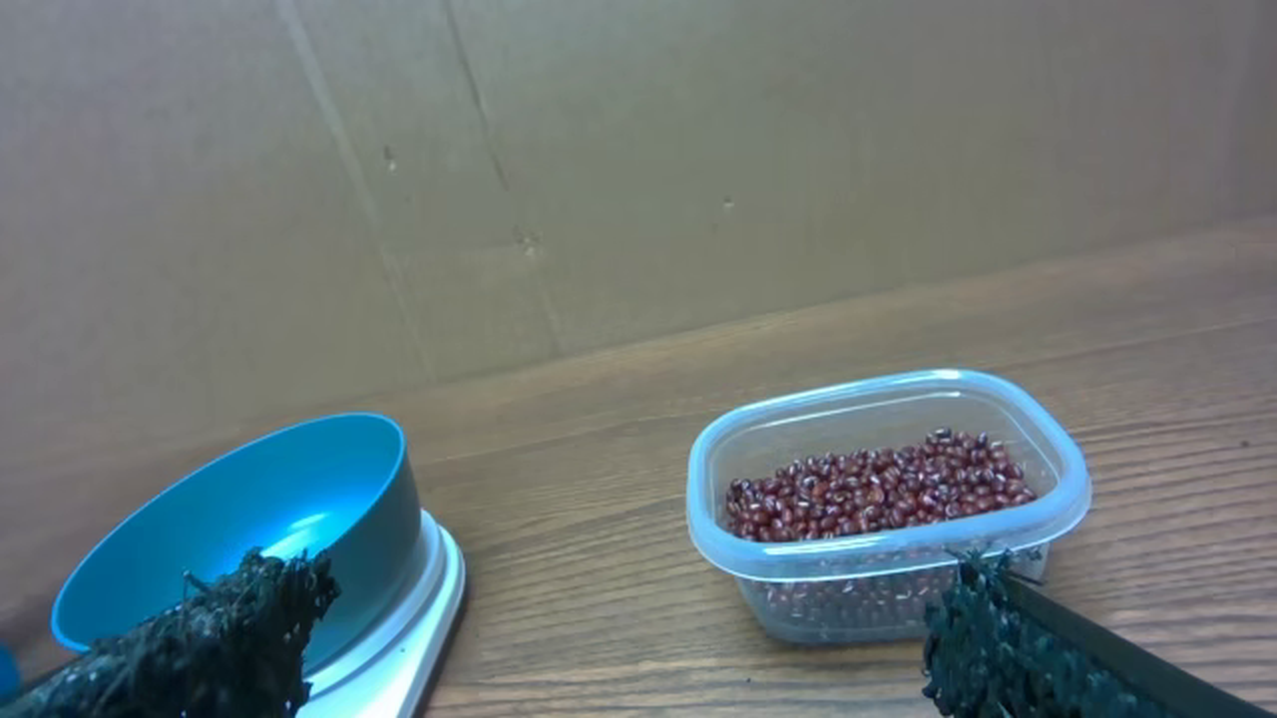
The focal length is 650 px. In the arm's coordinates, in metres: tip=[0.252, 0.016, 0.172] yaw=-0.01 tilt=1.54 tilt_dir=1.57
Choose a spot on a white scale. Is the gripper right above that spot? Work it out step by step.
White scale: at (370, 681)
Where the gripper would land: below the image
Gap right in the image ≈ -0.174 m
Gap up in the image ≈ 0.135 m
Image right, in the arm's axes = (cos(yaw), sin(yaw)) = (cos(-0.01), sin(-0.01)) = (1.000, -0.010)
Image up, in the arm's axes = (-sin(yaw), cos(yaw)) = (0.010, 1.000)
Move = gap right * image right + gap up * image up = -0.174 * (1.000, -0.010) + 0.135 * (0.010, 1.000) = (-0.173, 0.137) m
New position = tip + move = (0.252, 0.016) + (-0.173, 0.137) = (0.079, 0.153) m
Distance to move = sqrt((-0.173)^2 + 0.137^2) = 0.221 m
Lined up (within 0.02 m)? 0.221 >= 0.02, so no
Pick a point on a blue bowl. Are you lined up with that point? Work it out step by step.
Blue bowl: at (312, 489)
Where the gripper would land: below the image
Gap right in the image ≈ -0.242 m
Gap up in the image ≈ 0.252 m
Image right, in the arm's axes = (cos(yaw), sin(yaw)) = (cos(-0.01), sin(-0.01)) = (1.000, -0.010)
Image up, in the arm's axes = (-sin(yaw), cos(yaw)) = (0.010, 1.000)
Move = gap right * image right + gap up * image up = -0.242 * (1.000, -0.010) + 0.252 * (0.010, 1.000) = (-0.239, 0.254) m
New position = tip + move = (0.252, 0.016) + (-0.239, 0.254) = (0.013, 0.270) m
Distance to move = sqrt((-0.239)^2 + 0.254^2) = 0.349 m
Lined up (within 0.02 m)? 0.349 >= 0.02, so no
